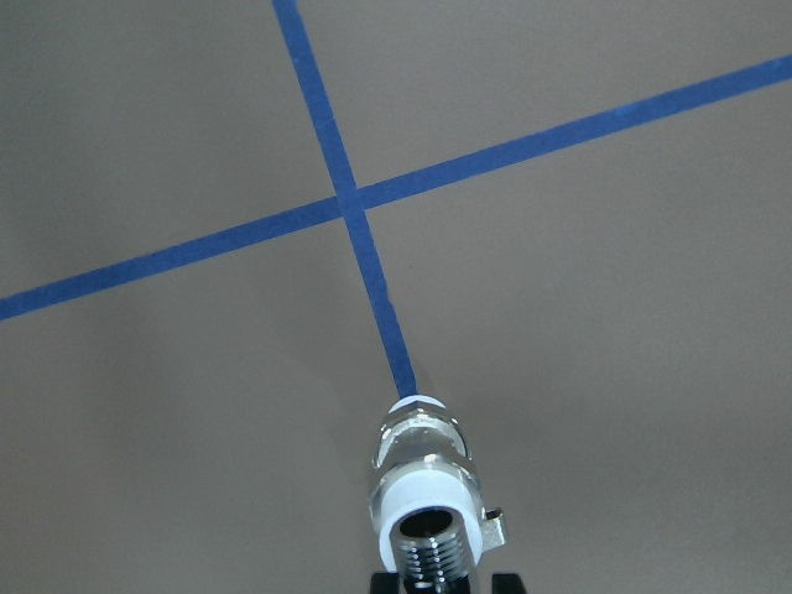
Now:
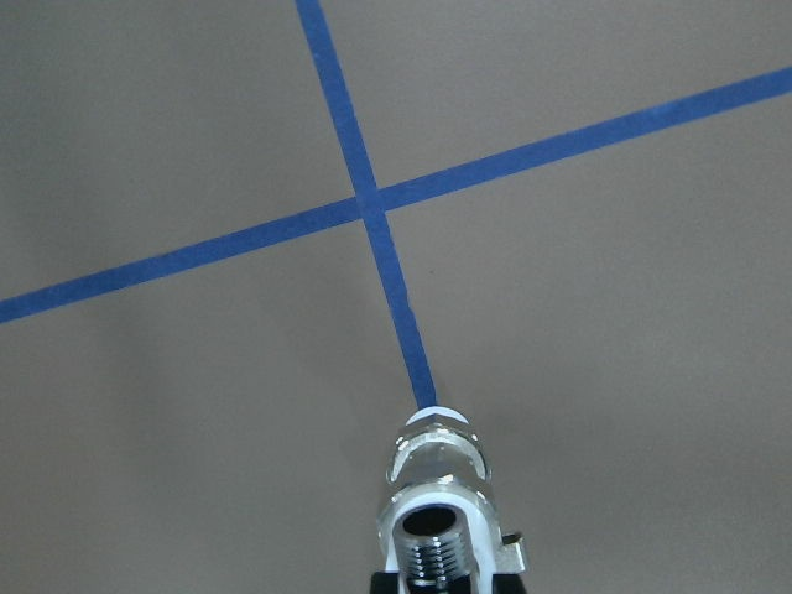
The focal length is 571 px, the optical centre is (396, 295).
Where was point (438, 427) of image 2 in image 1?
[420, 413]
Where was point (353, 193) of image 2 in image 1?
[333, 193]
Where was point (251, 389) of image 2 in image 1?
[239, 382]
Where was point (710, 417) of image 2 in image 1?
[677, 401]
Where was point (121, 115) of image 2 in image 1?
[108, 120]
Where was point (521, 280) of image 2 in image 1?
[496, 273]
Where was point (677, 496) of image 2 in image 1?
[647, 477]
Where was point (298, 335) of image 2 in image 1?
[284, 330]
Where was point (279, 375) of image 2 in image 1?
[265, 368]
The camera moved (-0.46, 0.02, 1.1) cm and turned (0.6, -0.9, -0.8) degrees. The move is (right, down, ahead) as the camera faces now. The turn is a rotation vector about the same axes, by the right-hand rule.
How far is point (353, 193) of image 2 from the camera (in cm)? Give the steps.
Match in image 1: (333, 193)
Lens distortion: small
Without the rotation = (333, 193) rotated by (-0.6, 0.9, 0.8) degrees = (344, 199)
Shift in x = 344 - 353 = -9 px, too small to triangulate
Depth by eye ≈ 24.6 cm
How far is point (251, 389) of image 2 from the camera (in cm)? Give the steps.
Match in image 1: (239, 382)
Lens distortion: small
Without the rotation = (239, 382) rotated by (-0.6, 0.9, 0.8) degrees = (247, 386)
Shift in x = 247 - 251 = -4 px, too small to triangulate
Depth by eye ≈ 26.3 cm
